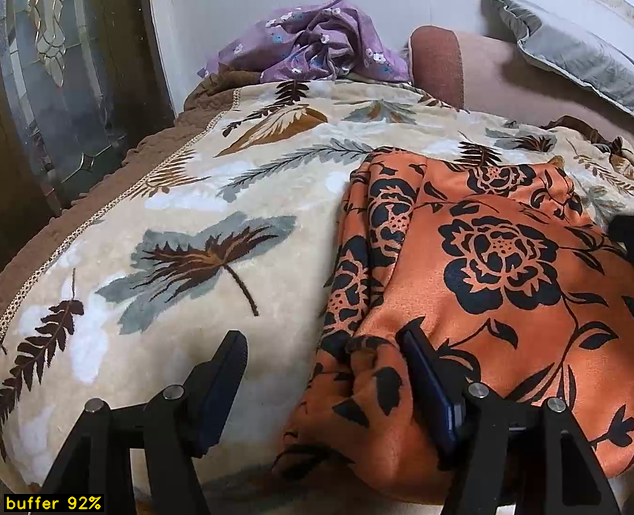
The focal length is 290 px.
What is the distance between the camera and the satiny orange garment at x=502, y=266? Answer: 0.124 metres
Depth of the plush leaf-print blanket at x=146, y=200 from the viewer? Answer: 0.302 metres
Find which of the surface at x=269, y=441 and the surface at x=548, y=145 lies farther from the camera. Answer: the surface at x=548, y=145
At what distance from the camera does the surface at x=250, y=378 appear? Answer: 0.137 metres
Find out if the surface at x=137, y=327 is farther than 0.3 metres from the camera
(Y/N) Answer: N
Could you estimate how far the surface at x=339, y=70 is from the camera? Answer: 0.521 metres
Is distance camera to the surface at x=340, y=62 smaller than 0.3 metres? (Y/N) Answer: N
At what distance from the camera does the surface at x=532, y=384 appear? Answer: 0.081 metres
